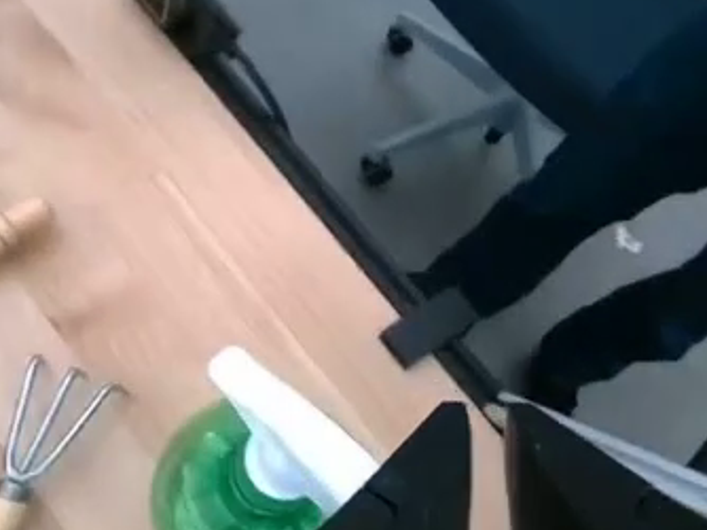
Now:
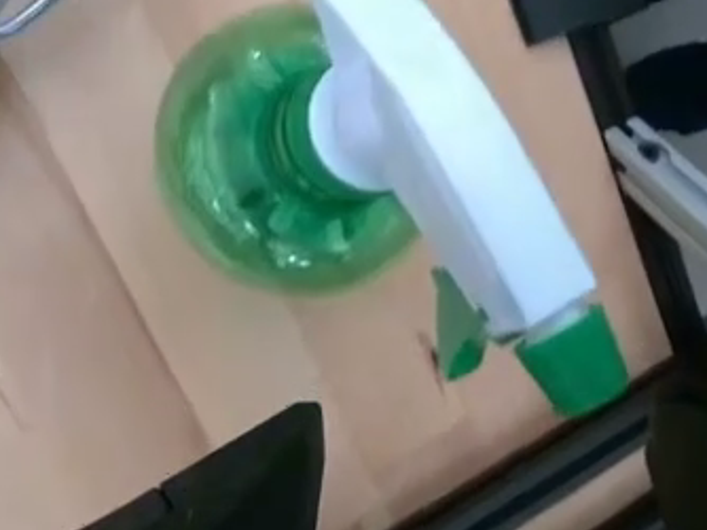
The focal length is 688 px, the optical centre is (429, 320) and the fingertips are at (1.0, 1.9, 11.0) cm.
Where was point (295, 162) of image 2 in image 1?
[247, 499]
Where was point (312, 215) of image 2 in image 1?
out of view
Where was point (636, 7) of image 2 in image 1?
[475, 319]
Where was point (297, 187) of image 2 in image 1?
[257, 515]
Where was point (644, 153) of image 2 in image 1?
[517, 414]
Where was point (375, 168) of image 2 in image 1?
[293, 485]
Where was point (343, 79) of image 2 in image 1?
[257, 436]
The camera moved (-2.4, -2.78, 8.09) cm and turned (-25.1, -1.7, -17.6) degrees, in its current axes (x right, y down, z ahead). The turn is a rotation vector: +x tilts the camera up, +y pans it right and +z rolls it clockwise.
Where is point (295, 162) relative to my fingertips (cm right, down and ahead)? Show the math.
Match in image 1: (247, 499)
Lens distortion: small
Without the rotation = (247, 499) rotated by (25.1, 1.7, 17.6) degrees = (270, 136)
Shift in y = 136 - 162 = -26 px
Pixels from centre = 136 - 320 = -184 px
Depth = (focal length · move down - pixels from centre · move ahead) / shift = (688 · (-2.78) - (-184) · 8.09) / (-26) = (-1912.64 - (-1488.56)) / (-26) = -424.08 / (-26) = 16.3 cm
Right of the camera = (x - centre x) · depth / focal length = (295 - 429) · 16.3 / 688 = -3.2 cm
Down from the camera = (y - centre y) · depth / focal length = (162 - 320) · 16.3 / 688 = -3.7 cm
From the fingertips = (right, down, depth) - fingertips = (-3.2, -3.7, 16.3) - (1.0, 1.9, 11.0) = (-4.2, -5.6, 5.3) cm
Would closing now pinch that exact spot? no
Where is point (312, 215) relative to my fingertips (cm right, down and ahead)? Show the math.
Match in image 1: out of view, so can't triangulate
Depth ≈ 18.5 cm
Right of the camera = (x - centre x) · depth / focal length = (312 - 429) · 18.5 / 688 = -3.1 cm
Down from the camera = (y - centre y) · depth / focal length = (215 - 320) · 18.5 / 688 = -2.8 cm
From the fingertips = (right, down, depth) - fingertips = (-3.1, -2.8, 18.5) - (1.0, 1.9, 11.0) = (-4.1, -4.7, 7.5) cm
Would closing now pinch that exact spot? no
